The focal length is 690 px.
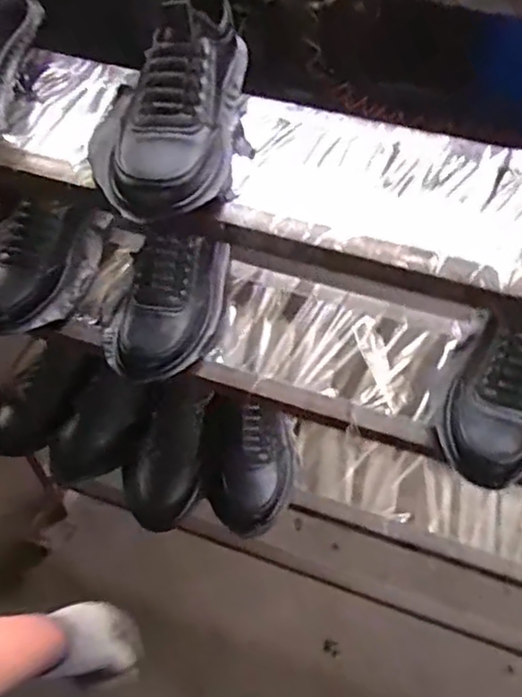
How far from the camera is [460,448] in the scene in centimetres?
77.1

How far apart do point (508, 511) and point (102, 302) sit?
713 mm

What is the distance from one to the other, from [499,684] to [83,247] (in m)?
1.287

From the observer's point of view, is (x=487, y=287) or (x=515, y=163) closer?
(x=487, y=287)

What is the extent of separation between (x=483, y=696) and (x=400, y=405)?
0.998 meters

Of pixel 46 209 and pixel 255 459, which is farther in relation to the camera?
pixel 255 459

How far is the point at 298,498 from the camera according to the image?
1073 mm

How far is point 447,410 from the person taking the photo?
830 mm

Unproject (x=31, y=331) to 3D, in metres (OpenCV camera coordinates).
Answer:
(-0.300, -0.023, 0.896)

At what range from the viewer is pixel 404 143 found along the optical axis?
705mm

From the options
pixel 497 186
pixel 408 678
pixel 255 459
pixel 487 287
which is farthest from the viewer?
pixel 408 678

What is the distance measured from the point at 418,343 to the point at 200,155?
16.84 inches

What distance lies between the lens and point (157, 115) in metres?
0.629

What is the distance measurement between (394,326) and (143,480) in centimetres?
44.8

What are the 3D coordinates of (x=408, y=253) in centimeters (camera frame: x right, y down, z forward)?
(12.6, -8.1, 59.2)

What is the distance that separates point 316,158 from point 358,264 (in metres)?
0.147

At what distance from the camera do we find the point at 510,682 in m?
1.510

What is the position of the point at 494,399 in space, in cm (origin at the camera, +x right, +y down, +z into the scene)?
(26.3, 5.8, 78.3)

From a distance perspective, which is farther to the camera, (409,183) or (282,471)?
(282,471)

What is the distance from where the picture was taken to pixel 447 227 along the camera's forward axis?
656 mm

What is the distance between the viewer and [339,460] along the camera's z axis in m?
1.223

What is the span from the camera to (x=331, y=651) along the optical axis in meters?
1.563

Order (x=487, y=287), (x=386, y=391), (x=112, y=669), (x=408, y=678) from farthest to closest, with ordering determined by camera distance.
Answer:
(x=408, y=678)
(x=386, y=391)
(x=112, y=669)
(x=487, y=287)
